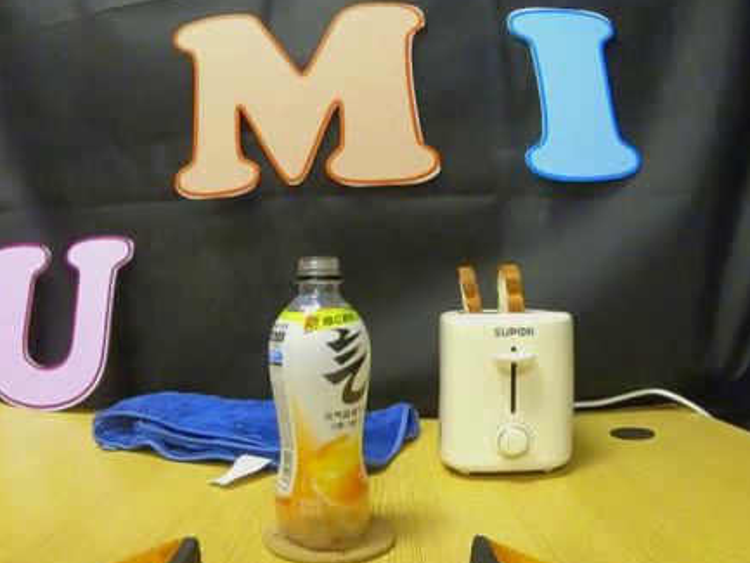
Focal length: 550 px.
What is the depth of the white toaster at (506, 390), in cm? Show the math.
True size ≈ 12.4 cm
Opposite edges: (440, 390), (572, 390)
Size in the image = 572 − 440 = 132 px
Distance from the camera = focal length × true size ÷ size in the image = 550 × 12.4 ÷ 132 = 51.7 cm
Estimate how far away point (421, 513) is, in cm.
43.4
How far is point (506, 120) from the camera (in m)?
0.710
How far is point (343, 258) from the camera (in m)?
0.758
